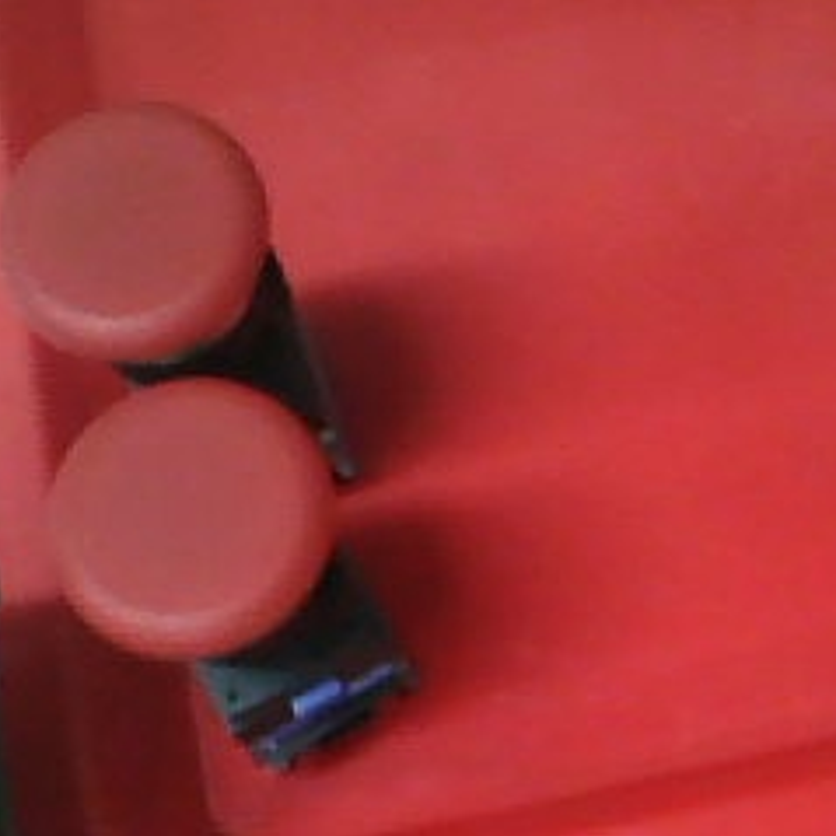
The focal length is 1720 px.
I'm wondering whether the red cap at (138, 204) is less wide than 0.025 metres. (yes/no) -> No
